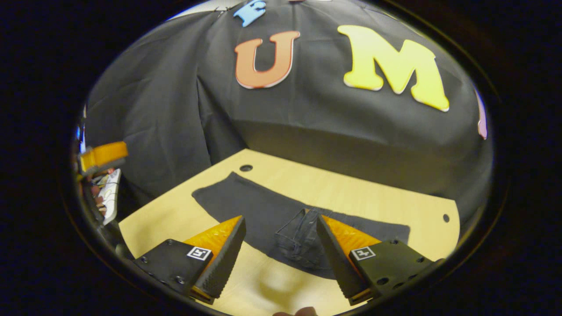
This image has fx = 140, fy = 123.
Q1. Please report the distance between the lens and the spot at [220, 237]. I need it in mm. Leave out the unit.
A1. 93

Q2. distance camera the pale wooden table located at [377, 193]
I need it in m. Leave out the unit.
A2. 0.410

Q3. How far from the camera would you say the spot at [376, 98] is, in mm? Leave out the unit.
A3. 315

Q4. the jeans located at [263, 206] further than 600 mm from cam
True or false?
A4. false

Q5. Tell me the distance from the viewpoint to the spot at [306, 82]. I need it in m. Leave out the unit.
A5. 0.417

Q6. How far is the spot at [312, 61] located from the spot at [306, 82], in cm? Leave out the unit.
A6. 9.9

